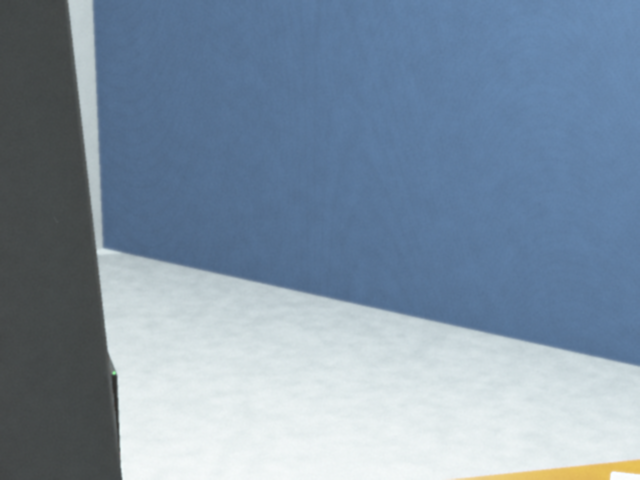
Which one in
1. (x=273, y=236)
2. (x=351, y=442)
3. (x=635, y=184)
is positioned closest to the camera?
(x=351, y=442)

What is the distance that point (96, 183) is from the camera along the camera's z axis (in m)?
5.306

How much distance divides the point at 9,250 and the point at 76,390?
57 mm

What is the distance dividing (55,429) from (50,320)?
0.039 metres

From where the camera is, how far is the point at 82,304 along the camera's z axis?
17.86 inches

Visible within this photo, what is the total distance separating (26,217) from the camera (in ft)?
1.429

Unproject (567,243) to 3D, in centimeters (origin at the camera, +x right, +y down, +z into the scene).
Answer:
(79.9, 1.1, 401.6)

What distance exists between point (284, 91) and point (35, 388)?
4.212 m

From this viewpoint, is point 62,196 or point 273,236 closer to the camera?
point 62,196

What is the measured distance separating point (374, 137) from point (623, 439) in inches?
59.12

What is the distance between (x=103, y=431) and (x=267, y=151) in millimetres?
4274

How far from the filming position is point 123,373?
3879 millimetres

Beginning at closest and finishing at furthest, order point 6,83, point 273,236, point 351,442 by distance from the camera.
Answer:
point 6,83 < point 351,442 < point 273,236

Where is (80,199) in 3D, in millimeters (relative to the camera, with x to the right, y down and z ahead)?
(-88, -15, 456)

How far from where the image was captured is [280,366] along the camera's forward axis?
3943mm

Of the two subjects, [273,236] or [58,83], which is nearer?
[58,83]

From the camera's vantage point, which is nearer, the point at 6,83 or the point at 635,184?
the point at 6,83

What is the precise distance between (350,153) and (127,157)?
1.157 m

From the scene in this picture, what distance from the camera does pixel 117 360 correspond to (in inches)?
157.30

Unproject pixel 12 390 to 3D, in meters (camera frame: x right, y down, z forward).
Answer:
(-0.108, 0.053, 0.438)

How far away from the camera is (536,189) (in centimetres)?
404.7

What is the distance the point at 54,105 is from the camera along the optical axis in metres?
0.443

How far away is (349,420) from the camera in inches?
138.21
